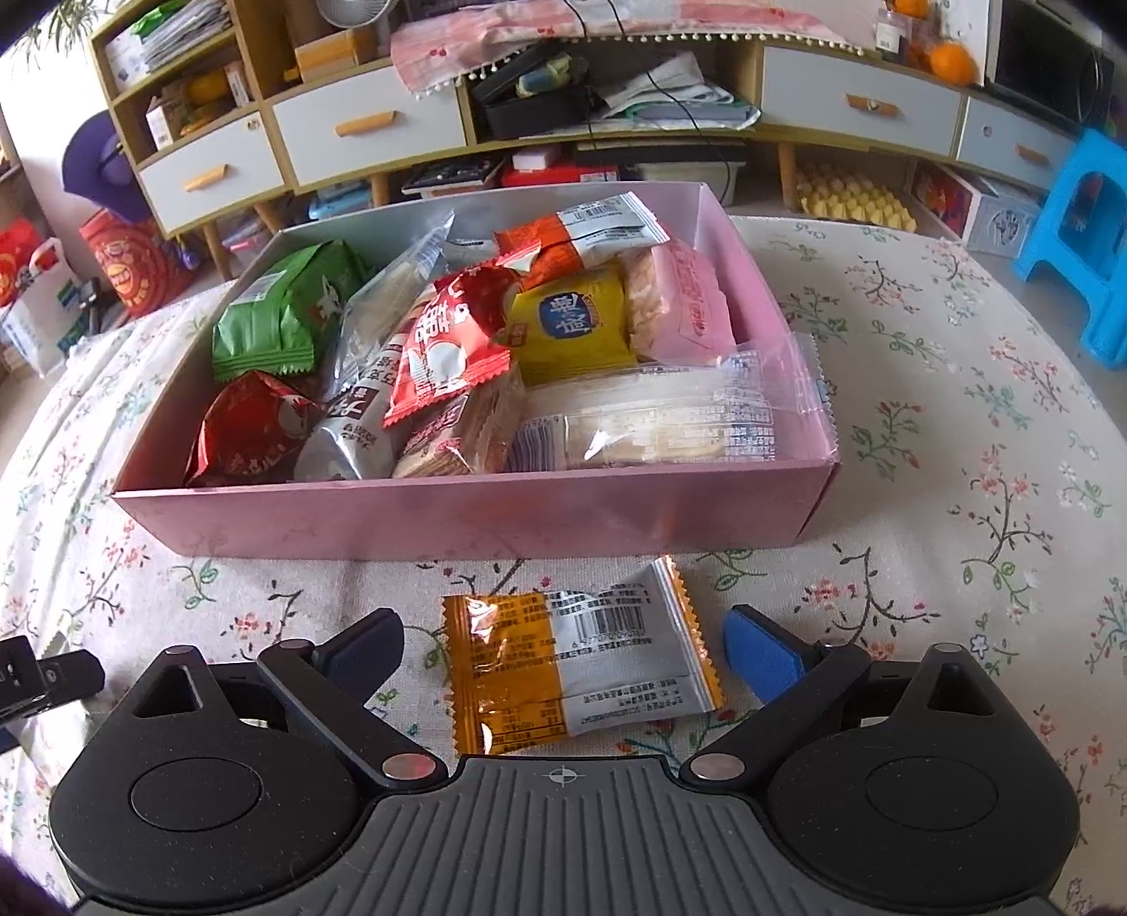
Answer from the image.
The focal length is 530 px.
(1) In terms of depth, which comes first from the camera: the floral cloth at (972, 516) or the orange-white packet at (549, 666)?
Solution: the orange-white packet
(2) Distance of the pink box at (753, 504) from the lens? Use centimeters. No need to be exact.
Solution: about 14 cm
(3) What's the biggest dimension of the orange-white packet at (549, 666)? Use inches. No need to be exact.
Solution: about 3 in
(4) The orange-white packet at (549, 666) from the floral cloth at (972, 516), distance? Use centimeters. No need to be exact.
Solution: about 17 cm
